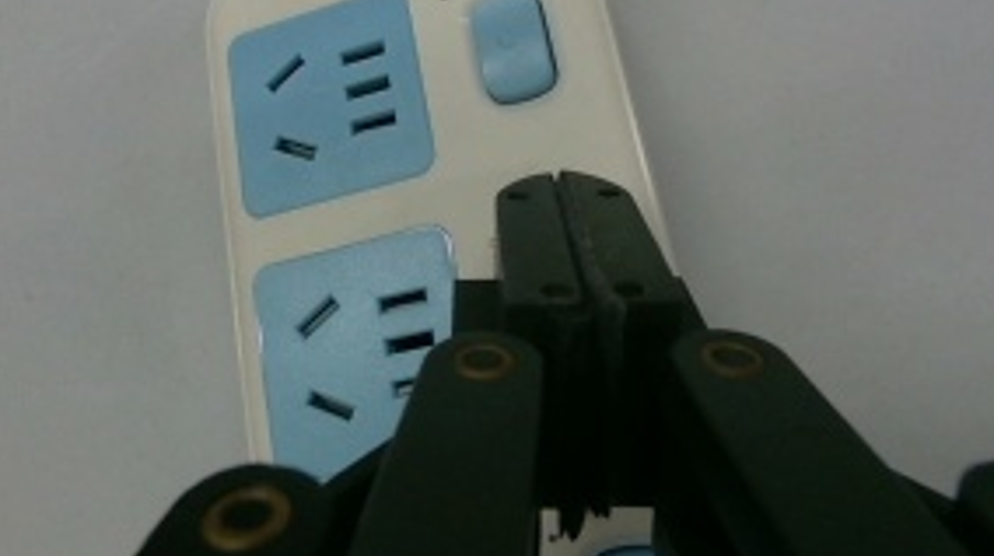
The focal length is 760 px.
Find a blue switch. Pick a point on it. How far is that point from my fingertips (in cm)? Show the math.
Where the fingertips would meet: pixel (561, 236), depth ≈ 11.4 cm
Blue switch: pixel (516, 50), depth ≈ 11.8 cm
Ahead = object depth − fingertip depth = 11.8 − 11.4 = 0.4 cm
Right of the fingertips ≈ -0.7 cm
Down from the fingertips ≈ -2.8 cm
Total distance = √(ahead² + right² + down²) = √(0.4² + (-0.7)² + (-2.8)²) = 2.9 cm
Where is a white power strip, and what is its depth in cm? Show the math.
Pixel: (425, 166)
Edge pixels: (226, 223), (632, 117)
Span in pixels = √((632 − 226)² + (223 − 117)²) = 420 px
Actual span ≈ 6.8 cm
Distance from the camera = focal length × actual span ÷ span in pixels = 760 × 6.8 ÷ 420 = 12.3 cm
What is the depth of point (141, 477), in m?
0.152
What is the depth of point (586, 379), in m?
0.076
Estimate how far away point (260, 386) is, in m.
0.118
